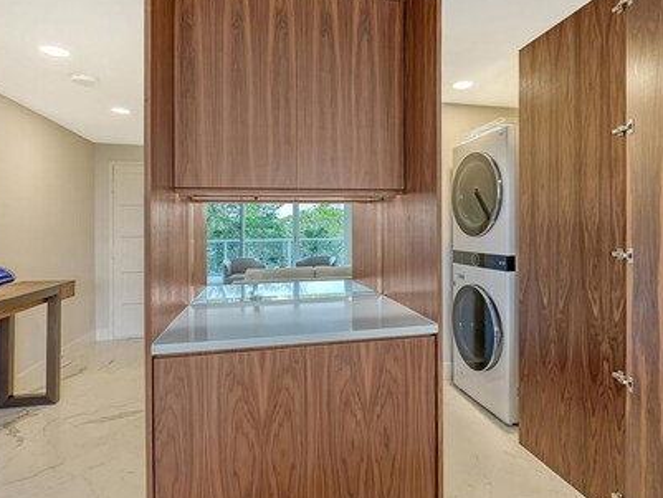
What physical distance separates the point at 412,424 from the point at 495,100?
99.5 inches

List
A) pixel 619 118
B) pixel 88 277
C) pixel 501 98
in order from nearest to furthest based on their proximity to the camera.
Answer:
pixel 619 118 < pixel 501 98 < pixel 88 277

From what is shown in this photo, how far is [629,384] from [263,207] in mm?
1747

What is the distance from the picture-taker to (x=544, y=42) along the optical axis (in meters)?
2.00

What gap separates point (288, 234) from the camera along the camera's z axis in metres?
2.35

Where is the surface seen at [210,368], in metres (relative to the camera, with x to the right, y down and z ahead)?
(-0.36, 0.36, 1.29)

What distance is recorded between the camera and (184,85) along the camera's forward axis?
62.4 inches

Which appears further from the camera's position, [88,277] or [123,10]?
[88,277]

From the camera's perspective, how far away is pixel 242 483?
133 cm

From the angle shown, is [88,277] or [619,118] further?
[88,277]

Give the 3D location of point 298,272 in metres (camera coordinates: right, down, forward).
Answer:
(-0.18, 0.13, 2.44)

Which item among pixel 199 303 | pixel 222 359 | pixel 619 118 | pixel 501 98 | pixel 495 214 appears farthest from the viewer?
pixel 501 98

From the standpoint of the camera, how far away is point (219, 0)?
5.24 ft

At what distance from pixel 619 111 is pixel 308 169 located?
126 centimetres

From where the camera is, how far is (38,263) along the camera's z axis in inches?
140

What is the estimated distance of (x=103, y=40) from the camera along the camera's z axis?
2121 mm

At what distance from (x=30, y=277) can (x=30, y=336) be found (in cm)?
47

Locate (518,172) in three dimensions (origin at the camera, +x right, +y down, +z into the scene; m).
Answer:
(1.06, -0.43, 2.31)

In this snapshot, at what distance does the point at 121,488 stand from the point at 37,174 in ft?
8.78

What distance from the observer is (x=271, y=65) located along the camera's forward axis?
64.3 inches

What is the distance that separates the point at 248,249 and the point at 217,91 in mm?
968

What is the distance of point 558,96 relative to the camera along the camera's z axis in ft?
6.32

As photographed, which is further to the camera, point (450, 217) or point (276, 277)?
point (450, 217)
